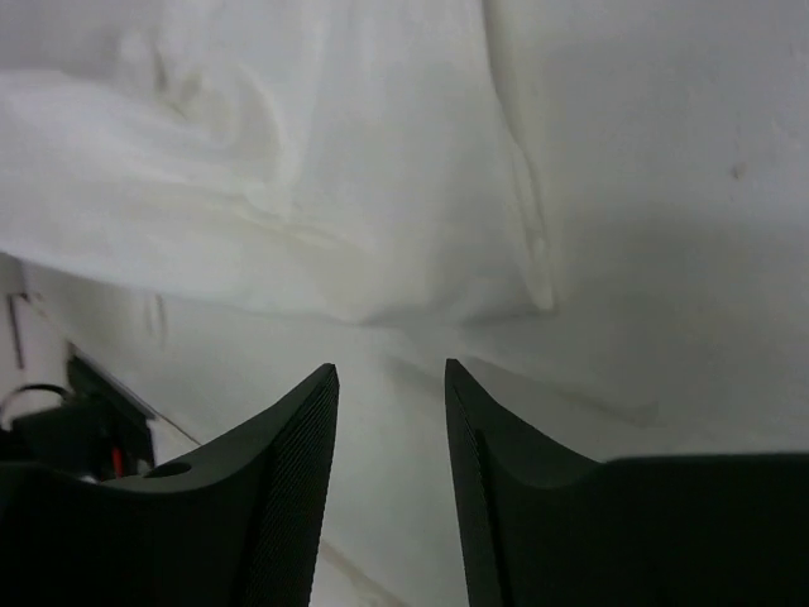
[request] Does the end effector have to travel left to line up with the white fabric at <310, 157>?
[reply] Yes
